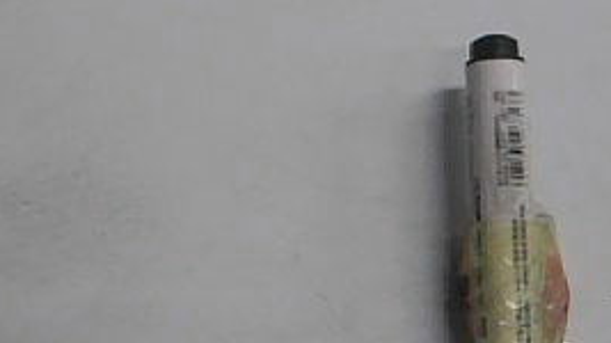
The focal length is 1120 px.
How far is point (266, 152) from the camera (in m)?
0.307
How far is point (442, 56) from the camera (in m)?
0.318
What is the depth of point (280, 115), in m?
0.309
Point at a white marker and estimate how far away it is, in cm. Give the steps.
Pixel: (511, 252)
Opposite edges: (468, 294), (566, 283)
Apparent span = √((566 − 468)² + (294 − 283)²) = 99 px
Actual span ≈ 2.7 cm
Distance = focal length × actual span / apparent span = 1120 × 2.7 / 99 = 30.5 cm
